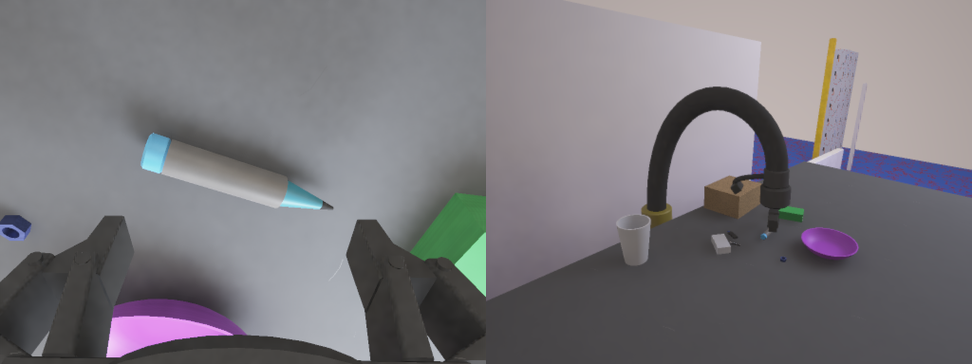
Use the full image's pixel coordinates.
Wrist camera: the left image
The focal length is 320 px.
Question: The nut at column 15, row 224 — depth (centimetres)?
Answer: 16.1 cm or so.

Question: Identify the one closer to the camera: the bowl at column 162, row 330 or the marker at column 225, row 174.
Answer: The marker is the nearer one.

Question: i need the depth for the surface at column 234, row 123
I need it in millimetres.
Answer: Around 128 mm.

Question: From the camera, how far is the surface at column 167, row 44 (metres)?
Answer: About 0.109 m from the camera.

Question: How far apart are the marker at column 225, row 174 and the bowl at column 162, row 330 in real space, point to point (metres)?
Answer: They're about 0.166 m apart.

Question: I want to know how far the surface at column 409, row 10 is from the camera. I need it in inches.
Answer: Somewhere near 4.0 in.

